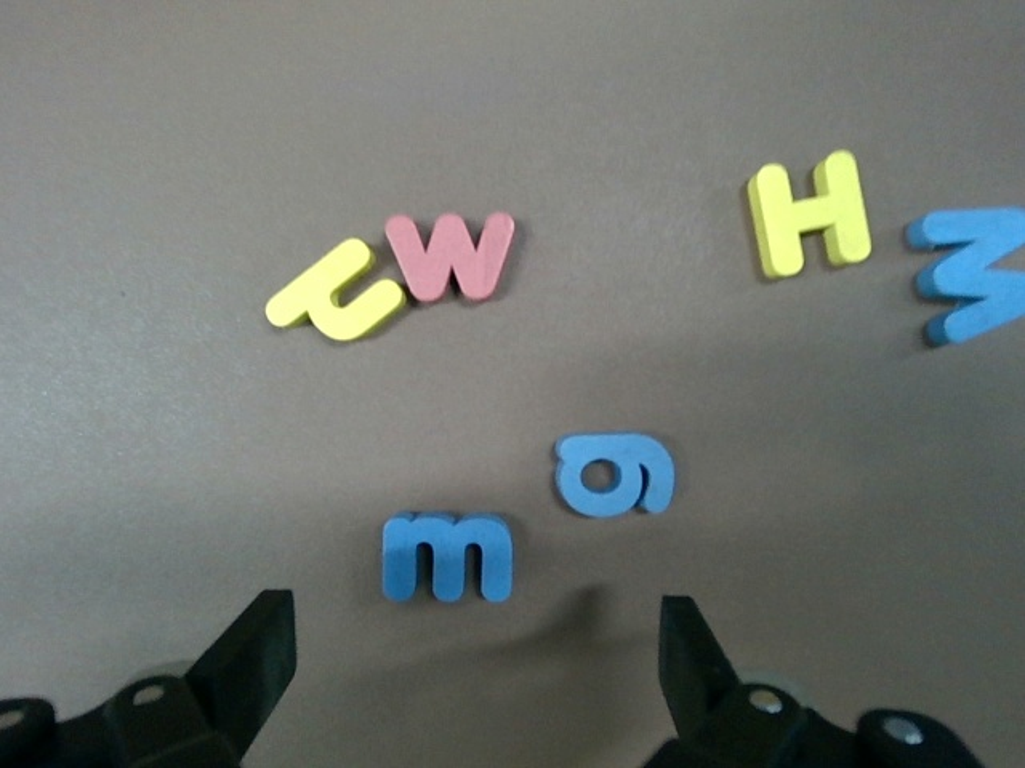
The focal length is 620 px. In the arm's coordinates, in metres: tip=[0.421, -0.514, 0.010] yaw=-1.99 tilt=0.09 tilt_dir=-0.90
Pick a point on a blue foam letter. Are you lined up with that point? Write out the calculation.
Blue foam letter: at (643, 463)
Spot straight below the gripper: (479, 600)
Offset right in the picture ~ 0.047 m
Offset up in the picture ~ 0.041 m
Picture right, in the arm's axes = (cos(yaw), sin(yaw)) = (cos(-1.99), sin(-1.99)) = (-0.407, -0.913)
Picture up, in the arm's axes = (-sin(yaw), cos(yaw)) = (0.913, -0.407)
Move = offset right * picture right + offset up * picture up = 0.047 * (-0.407, -0.913) + 0.041 * (0.913, -0.407) = (0.018, -0.060) m
Target = tip + move = (0.421, -0.514) + (0.018, -0.060) = (0.439, -0.574) m
Distance to move = sqrt(0.018**2 + (-0.060)**2) = 0.063 m
Lined up (within 0.02 m)? 0.063 >= 0.02, so no
